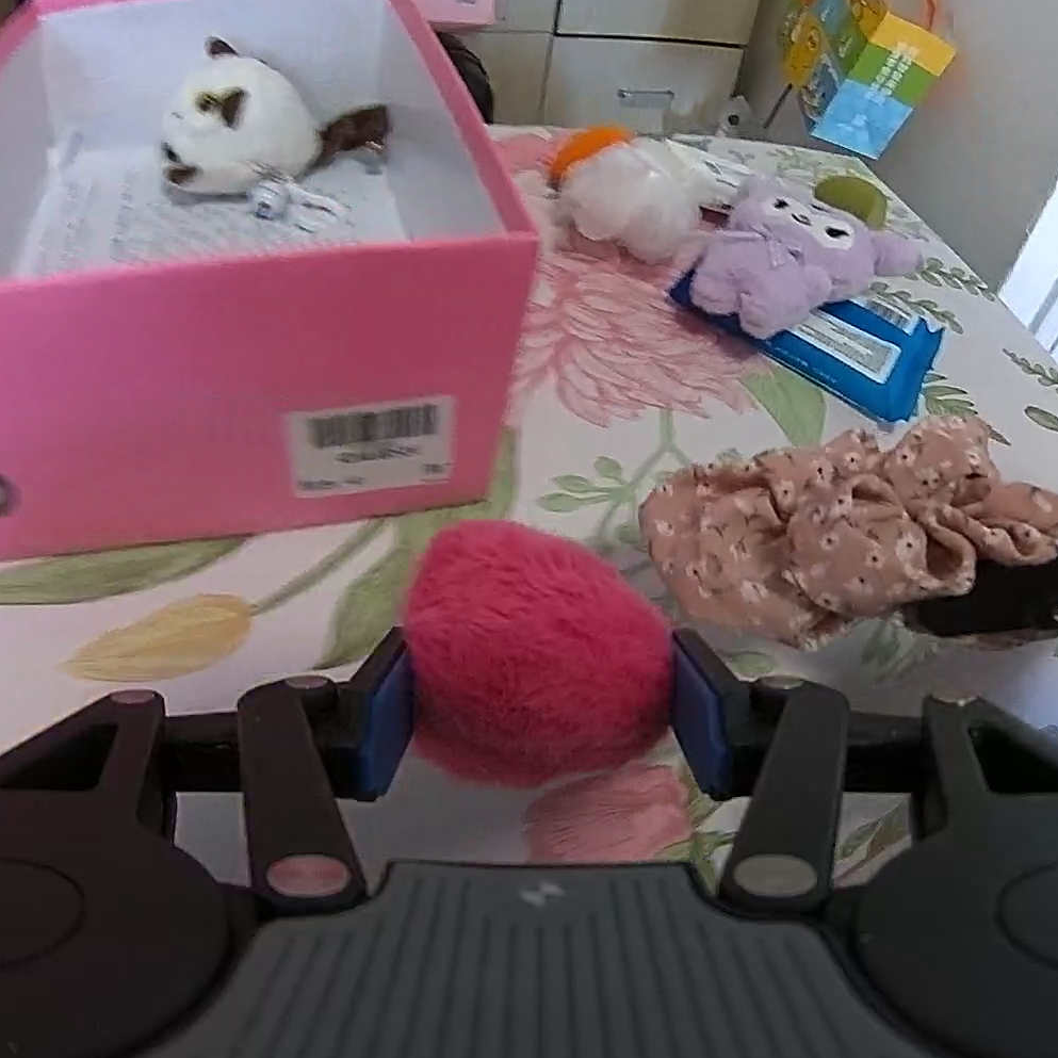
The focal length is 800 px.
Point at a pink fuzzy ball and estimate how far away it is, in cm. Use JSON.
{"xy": [541, 661], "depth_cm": 14.0}
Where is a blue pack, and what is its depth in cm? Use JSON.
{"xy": [867, 348], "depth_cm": 35.2}
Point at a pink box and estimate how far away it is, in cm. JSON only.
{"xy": [62, 381], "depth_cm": 18.4}
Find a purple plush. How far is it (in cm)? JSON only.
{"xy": [784, 257], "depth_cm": 33.6}
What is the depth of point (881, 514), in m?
0.183
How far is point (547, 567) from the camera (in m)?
0.154
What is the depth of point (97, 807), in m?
0.064
